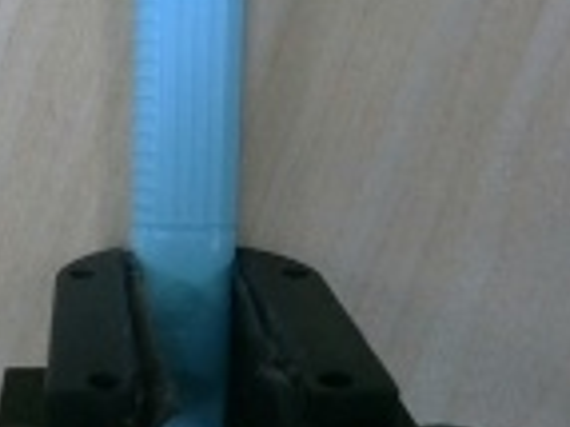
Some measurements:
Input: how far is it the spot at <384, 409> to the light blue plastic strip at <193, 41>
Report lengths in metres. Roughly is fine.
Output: around 0.04 m
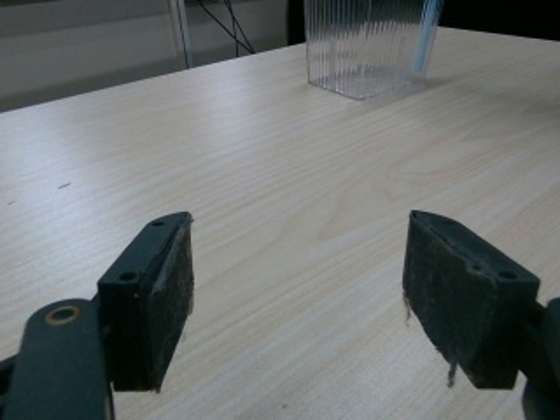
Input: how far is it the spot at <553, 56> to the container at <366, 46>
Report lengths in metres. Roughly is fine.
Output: around 0.28 m
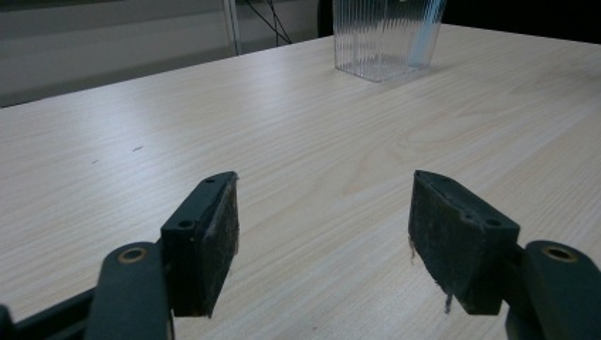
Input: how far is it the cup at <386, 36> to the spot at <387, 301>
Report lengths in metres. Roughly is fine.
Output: around 0.28 m
